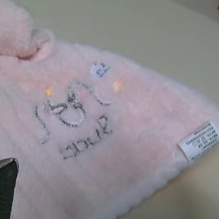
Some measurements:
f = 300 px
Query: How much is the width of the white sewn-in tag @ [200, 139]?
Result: 1.4 centimeters.
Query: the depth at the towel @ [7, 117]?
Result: 18.6 centimeters.
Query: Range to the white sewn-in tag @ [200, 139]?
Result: 19.0 centimeters.
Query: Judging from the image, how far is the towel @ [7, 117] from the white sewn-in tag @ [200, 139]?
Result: 12.1 centimeters.
